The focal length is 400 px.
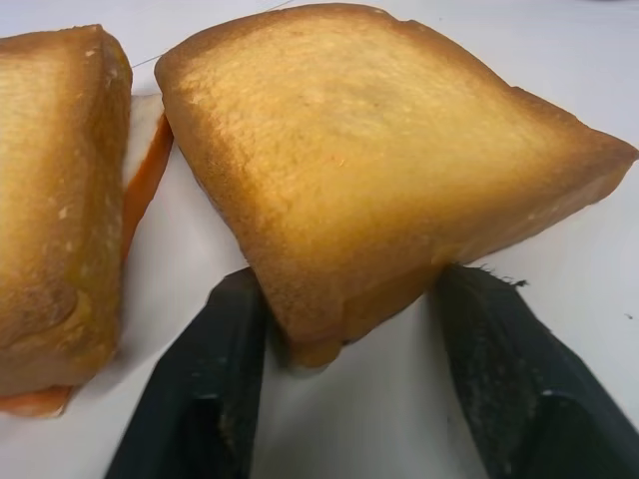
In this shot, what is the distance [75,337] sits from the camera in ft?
0.23

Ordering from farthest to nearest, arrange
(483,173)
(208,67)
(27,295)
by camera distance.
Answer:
(208,67), (483,173), (27,295)

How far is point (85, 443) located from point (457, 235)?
0.09 m

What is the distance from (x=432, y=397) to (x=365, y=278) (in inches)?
1.21

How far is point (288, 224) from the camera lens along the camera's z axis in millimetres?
85

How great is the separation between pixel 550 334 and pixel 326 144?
0.07m

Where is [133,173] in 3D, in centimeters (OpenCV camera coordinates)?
(-5.4, -2.1, 11.3)

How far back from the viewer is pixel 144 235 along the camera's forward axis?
0.11m

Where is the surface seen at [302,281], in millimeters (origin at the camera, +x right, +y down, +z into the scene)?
(-3, 8, 80)

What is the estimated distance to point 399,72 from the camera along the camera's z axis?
0.12 m

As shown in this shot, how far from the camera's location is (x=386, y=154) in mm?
99

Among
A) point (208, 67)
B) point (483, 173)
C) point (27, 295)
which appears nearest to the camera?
point (27, 295)

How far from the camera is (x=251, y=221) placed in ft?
0.29

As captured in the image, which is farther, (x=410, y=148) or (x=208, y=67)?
(x=208, y=67)

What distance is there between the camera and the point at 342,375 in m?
0.09

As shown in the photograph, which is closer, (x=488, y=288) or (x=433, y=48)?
(x=488, y=288)

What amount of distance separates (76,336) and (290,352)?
1.63 inches

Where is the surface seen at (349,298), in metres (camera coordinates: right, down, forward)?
(0.007, 0.011, 0.082)

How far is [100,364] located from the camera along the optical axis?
7.9 centimetres

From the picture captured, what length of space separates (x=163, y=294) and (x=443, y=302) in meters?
0.07

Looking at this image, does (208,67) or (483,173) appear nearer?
(483,173)

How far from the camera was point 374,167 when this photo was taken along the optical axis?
0.10 metres

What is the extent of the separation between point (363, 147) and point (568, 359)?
2.50 inches
